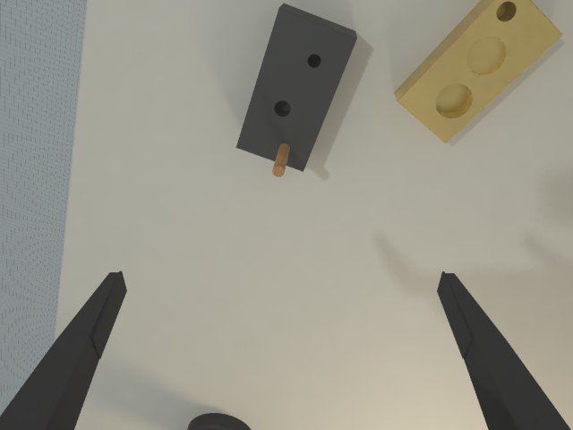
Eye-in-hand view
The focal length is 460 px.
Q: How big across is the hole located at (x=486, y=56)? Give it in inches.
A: 1.0 inches
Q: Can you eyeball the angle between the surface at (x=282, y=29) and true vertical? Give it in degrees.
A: 90°
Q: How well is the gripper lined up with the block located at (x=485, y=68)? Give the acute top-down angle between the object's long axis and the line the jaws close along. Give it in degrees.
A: 52°
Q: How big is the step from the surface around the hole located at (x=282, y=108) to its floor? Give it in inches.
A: 0.6 inches
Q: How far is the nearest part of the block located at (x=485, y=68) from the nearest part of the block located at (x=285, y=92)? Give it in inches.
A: 1.8 inches
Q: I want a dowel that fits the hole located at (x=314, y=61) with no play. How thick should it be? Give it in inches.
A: 0.4 inches
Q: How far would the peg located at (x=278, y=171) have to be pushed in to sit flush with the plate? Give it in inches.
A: 1.7 inches
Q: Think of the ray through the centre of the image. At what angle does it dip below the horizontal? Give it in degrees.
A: 60°
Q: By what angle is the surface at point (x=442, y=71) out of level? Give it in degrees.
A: 0°
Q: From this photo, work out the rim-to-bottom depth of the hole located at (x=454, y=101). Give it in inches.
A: 0.6 inches
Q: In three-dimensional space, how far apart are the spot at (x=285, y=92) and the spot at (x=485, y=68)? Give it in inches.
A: 5.8 inches
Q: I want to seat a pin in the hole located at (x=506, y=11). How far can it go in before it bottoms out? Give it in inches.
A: 0.8 inches
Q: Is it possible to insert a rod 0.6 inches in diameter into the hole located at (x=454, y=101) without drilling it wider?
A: Yes
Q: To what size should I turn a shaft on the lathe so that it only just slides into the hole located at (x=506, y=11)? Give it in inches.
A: 0.5 inches
